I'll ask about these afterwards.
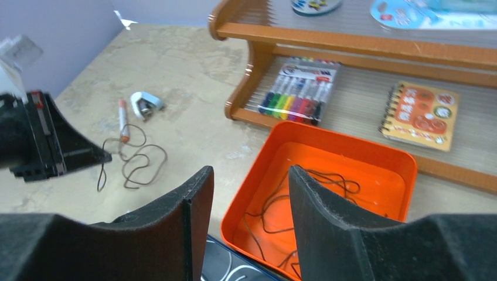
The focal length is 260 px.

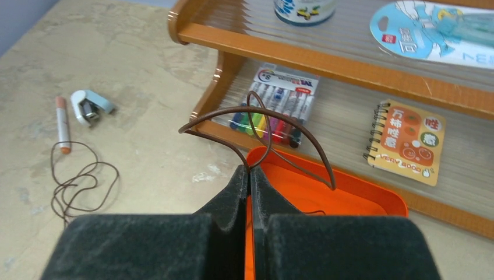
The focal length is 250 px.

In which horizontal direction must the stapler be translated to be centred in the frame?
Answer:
right
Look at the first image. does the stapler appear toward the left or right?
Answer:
left
